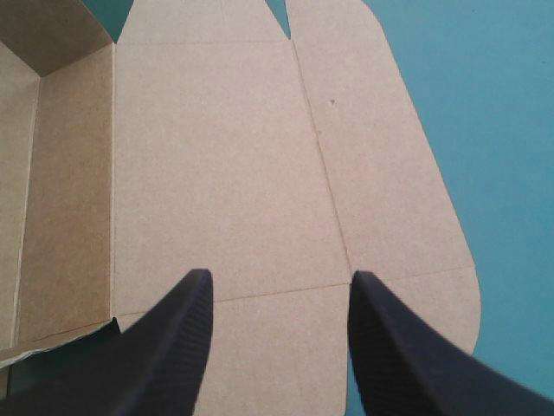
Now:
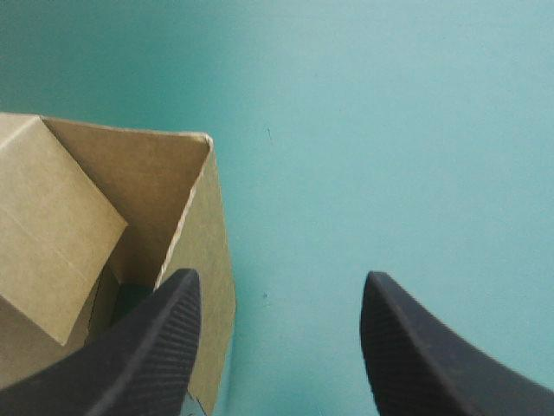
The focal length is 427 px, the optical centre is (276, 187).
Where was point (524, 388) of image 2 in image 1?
on the gripper
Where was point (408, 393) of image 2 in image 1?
on the gripper
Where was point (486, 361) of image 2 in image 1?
on the gripper
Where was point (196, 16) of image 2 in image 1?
out of view
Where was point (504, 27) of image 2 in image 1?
out of view
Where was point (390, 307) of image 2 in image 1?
on the gripper
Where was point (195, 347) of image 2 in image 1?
on the gripper
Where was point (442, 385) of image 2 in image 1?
on the gripper
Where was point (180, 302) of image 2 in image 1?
on the gripper
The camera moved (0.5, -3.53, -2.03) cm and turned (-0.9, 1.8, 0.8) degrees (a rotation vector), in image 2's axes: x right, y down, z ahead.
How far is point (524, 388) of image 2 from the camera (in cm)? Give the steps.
Same point in image 1: it moves with the camera, so can't triangulate
Depth by eye ≈ 6.8 cm
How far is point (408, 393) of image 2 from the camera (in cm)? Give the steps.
Same point in image 1: it moves with the camera, so can't triangulate
Depth by eye ≈ 8.5 cm
